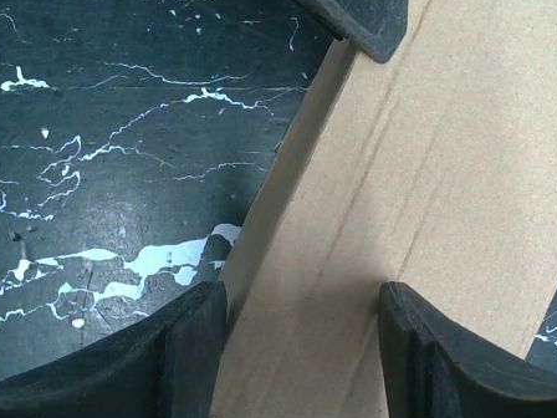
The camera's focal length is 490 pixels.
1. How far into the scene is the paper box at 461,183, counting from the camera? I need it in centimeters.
14.8
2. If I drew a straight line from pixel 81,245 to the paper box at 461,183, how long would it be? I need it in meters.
0.139
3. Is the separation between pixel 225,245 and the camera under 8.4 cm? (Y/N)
N
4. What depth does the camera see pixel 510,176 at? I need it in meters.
0.149
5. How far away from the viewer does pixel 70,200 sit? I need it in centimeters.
19.1
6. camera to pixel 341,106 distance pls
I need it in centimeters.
14.7
